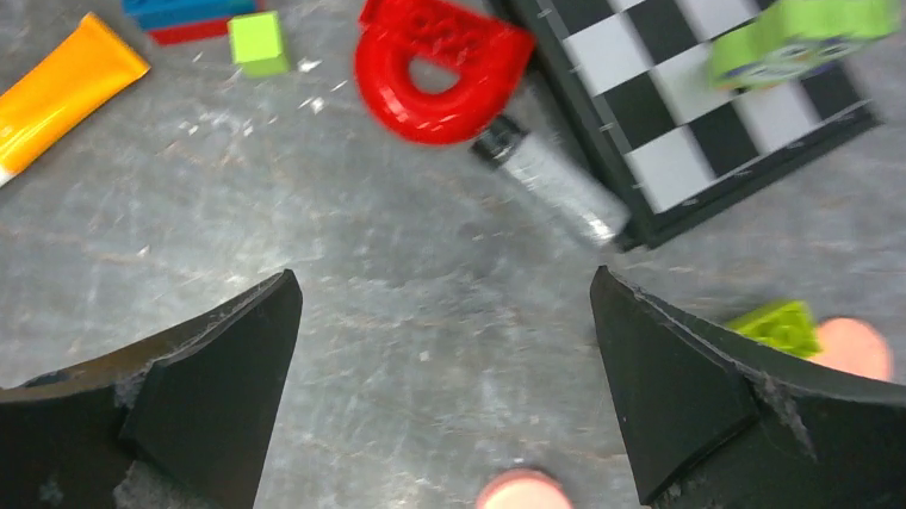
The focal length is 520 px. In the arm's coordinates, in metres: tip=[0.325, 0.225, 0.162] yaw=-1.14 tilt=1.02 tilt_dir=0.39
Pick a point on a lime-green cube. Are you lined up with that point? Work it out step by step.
Lime-green cube: pixel (254, 29)
Going straight down, the gripper lands at: (429, 288)
Error right in the picture: about -0.097 m
Error up in the picture: about 0.139 m
Picture right, in the arm's axes = (cos(yaw), sin(yaw)) = (cos(-1.14), sin(-1.14)) = (0.418, -0.909)
Picture up, in the arm's axes = (-sin(yaw), cos(yaw)) = (0.909, 0.418)
Move = error right * picture right + error up * picture up = -0.097 * (0.418, -0.909) + 0.139 * (0.909, 0.418) = (0.086, 0.146) m
Goal = tip + move = (0.325, 0.225) + (0.086, 0.146) = (0.411, 0.371) m
Length of the move = sqrt(0.086^2 + 0.146^2) = 0.169 m
Lined up (within 0.02 m)? 0.169 >= 0.02, so no
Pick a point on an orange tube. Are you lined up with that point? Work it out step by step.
Orange tube: pixel (93, 64)
Going straight down, the gripper lands at: (429, 288)
Error right in the picture: about -0.187 m
Error up in the picture: about 0.122 m
Picture right, in the arm's axes = (cos(yaw), sin(yaw)) = (cos(-1.14), sin(-1.14)) = (0.418, -0.909)
Picture up, in the arm's axes = (-sin(yaw), cos(yaw)) = (0.909, 0.418)
Move = error right * picture right + error up * picture up = -0.187 * (0.418, -0.909) + 0.122 * (0.909, 0.418) = (0.033, 0.221) m
Goal = tip + move = (0.325, 0.225) + (0.033, 0.221) = (0.358, 0.446) m
Length of the move = sqrt(0.033^2 + 0.221^2) = 0.223 m
Lined up (within 0.02 m)? 0.223 >= 0.02, so no
